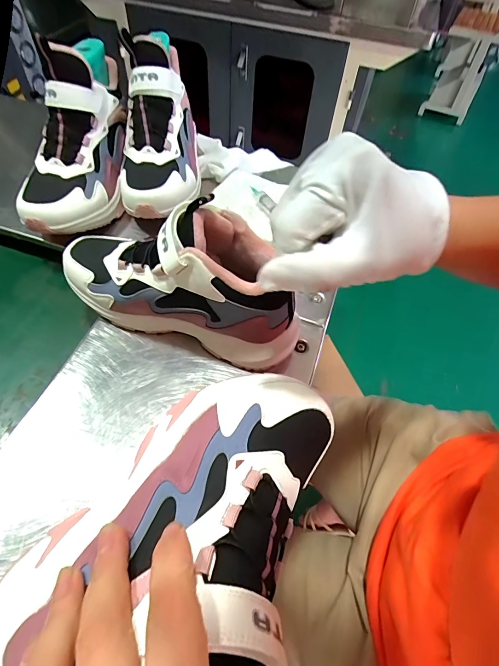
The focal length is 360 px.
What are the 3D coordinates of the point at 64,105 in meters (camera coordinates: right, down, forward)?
(-0.211, -0.259, 0.406)

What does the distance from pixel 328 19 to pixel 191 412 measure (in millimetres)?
1443

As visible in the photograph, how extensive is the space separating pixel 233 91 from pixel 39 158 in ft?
4.138

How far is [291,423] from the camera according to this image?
24.4 centimetres

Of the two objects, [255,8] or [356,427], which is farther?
[255,8]

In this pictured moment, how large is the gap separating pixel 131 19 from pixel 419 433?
5.622 ft

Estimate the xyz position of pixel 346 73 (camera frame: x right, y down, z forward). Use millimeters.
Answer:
(351, -940, 1290)

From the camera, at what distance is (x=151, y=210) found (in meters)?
0.431

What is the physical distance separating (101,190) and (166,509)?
38.9cm

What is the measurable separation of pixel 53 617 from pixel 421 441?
413 mm

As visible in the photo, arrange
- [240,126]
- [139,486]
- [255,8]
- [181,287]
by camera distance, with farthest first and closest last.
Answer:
[240,126] > [255,8] > [181,287] > [139,486]

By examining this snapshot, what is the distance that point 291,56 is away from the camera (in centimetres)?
128.2

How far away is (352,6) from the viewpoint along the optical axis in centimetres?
112.4

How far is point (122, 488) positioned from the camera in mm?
222

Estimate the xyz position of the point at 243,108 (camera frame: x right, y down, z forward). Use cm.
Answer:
(-2.4, -92.3, 146.7)

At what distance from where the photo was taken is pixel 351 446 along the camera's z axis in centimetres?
49.9

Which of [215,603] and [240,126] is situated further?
[240,126]

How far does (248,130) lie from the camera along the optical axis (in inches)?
60.27

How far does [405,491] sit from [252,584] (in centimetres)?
28.2

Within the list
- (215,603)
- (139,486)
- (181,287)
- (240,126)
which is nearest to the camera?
(215,603)

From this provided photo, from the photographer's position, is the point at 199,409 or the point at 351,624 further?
the point at 351,624

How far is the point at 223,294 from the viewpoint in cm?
28.0

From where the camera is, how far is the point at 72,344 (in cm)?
39.5
